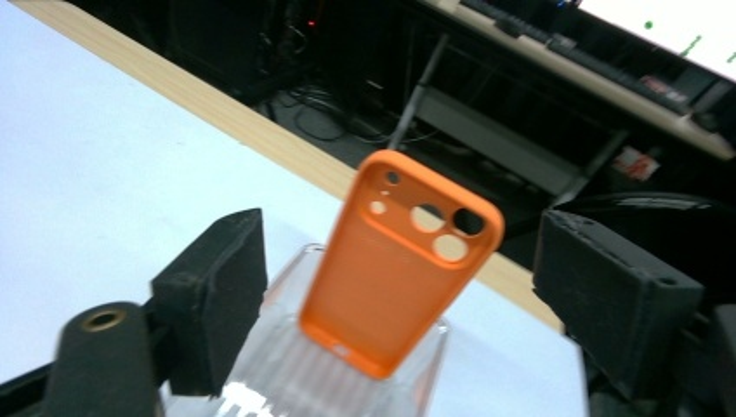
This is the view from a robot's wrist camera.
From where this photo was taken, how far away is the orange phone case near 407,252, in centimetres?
About 20.3 centimetres

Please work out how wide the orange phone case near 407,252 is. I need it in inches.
About 3.0 inches

